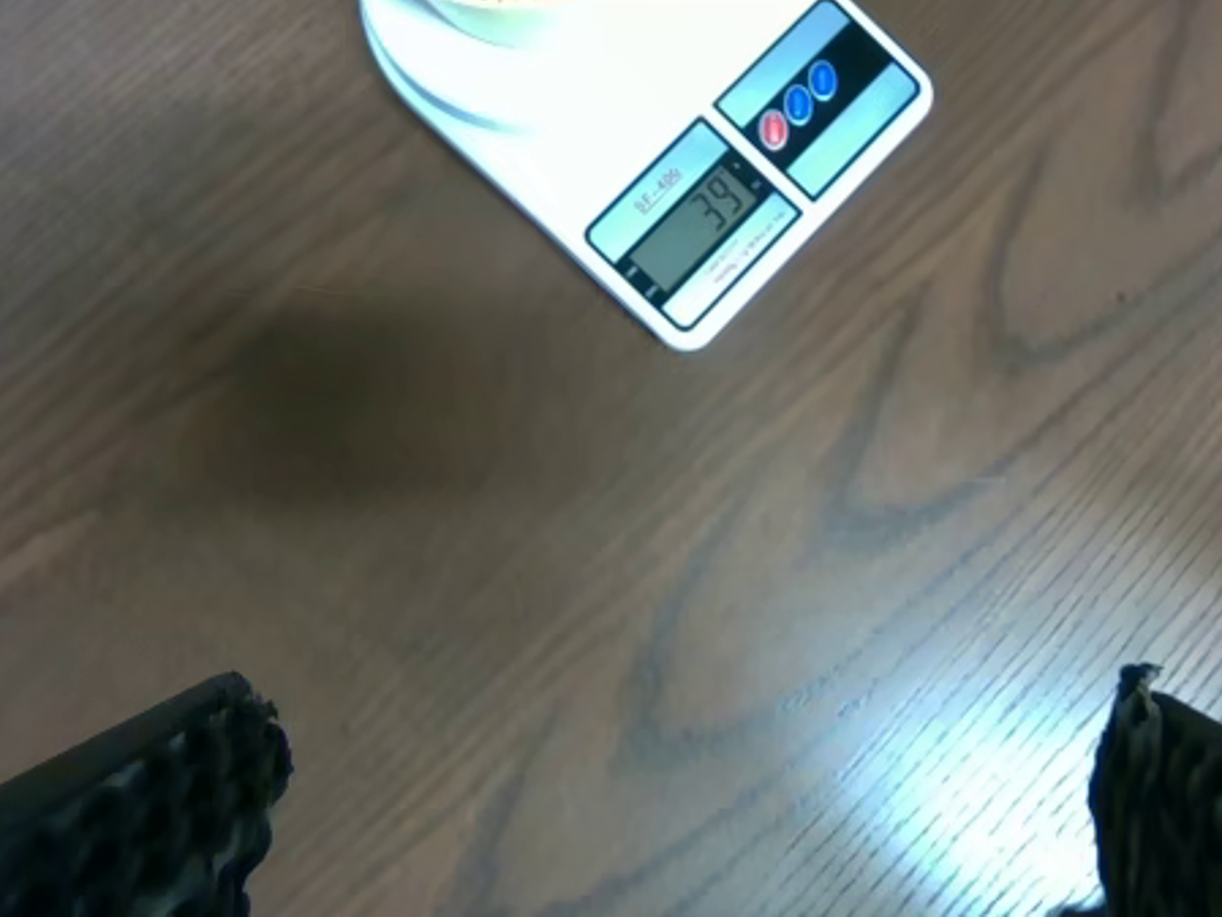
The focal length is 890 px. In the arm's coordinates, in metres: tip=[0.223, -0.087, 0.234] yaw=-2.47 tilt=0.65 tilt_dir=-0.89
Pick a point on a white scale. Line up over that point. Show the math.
White scale: at (679, 131)
Where the gripper would land: (695, 641)
Gap right in the image: about -0.008 m
Gap up in the image: about 0.193 m
Image right, in the arm's axes = (cos(yaw), sin(yaw)) = (cos(-2.47), sin(-2.47)) = (-0.783, -0.622)
Image up, in the arm's axes = (-sin(yaw), cos(yaw)) = (0.622, -0.783)
Move = gap right * image right + gap up * image up = -0.008 * (-0.783, -0.622) + 0.193 * (0.622, -0.783) = (0.126, -0.146) m
Target = tip + move = (0.223, -0.087) + (0.126, -0.146) = (0.349, -0.233) m
Distance to move = sqrt(0.126^2 + (-0.146)^2) = 0.193 m
Lined up to begin with (within 0.02 m)? 0.193 >= 0.02, so no
